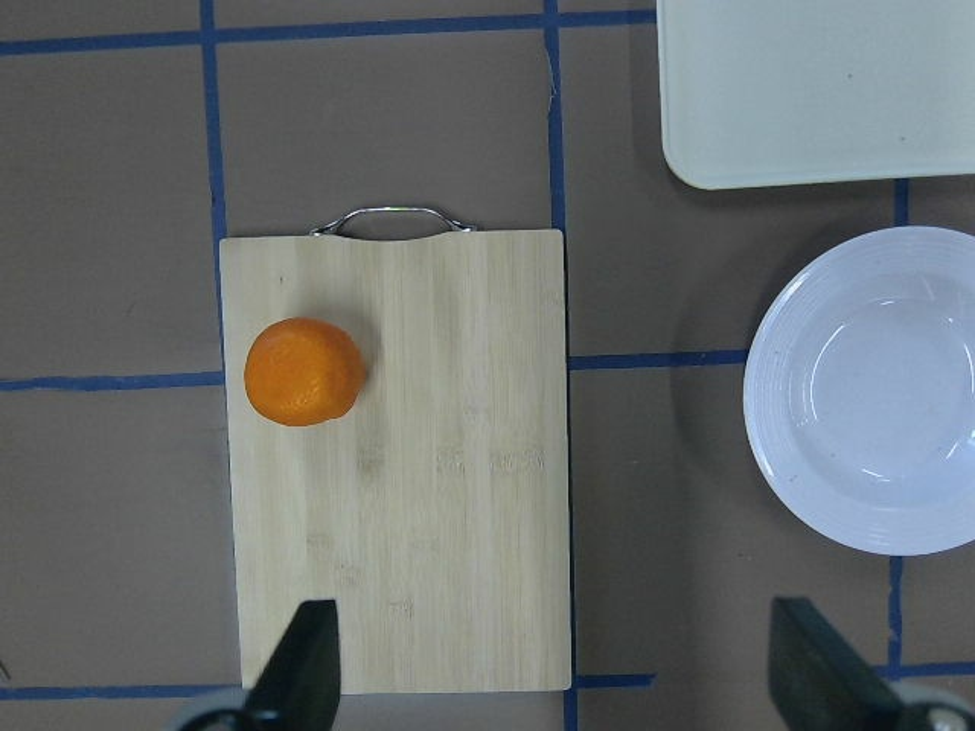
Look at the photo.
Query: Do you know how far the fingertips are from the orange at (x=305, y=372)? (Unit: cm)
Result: ~31.4 centimetres
